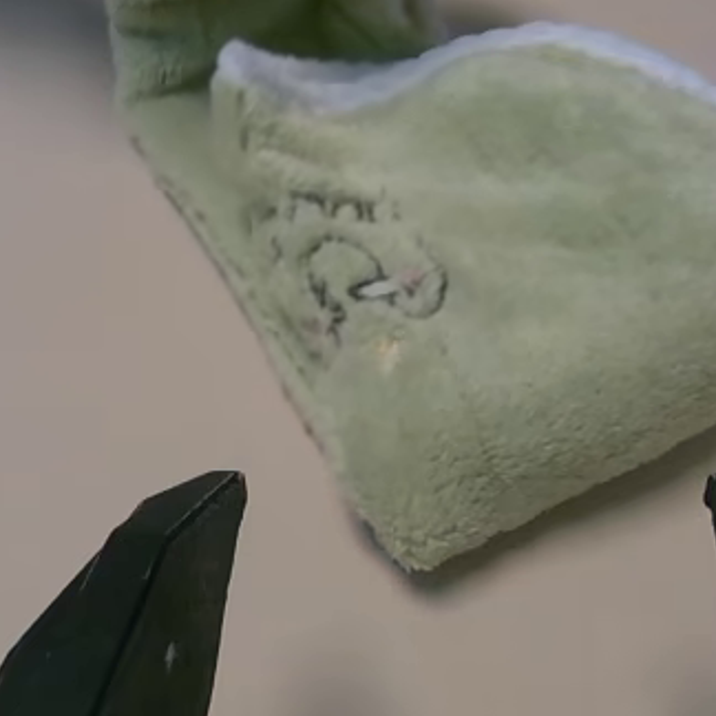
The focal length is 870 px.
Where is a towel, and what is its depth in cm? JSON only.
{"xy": [522, 250], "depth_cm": 20.9}
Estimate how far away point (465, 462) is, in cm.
18.2
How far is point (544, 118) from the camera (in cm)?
22.4
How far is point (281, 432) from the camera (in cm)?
20.4
